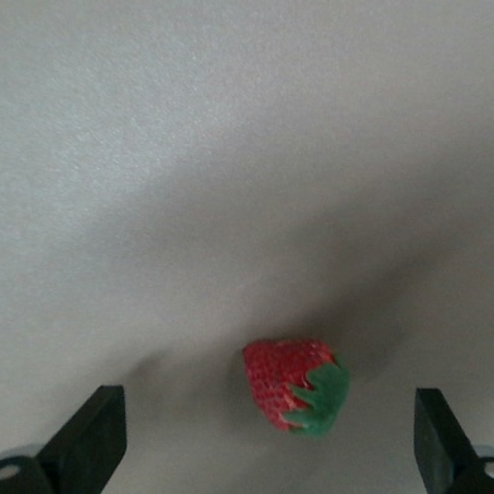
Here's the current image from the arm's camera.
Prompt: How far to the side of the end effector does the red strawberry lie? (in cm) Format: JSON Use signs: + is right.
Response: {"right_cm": 1.0}

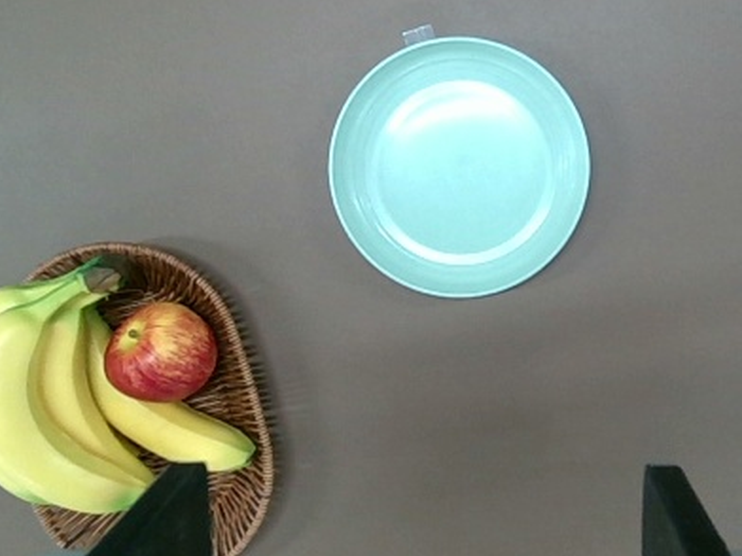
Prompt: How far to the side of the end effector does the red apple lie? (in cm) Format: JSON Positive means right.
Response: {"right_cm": -21.9}

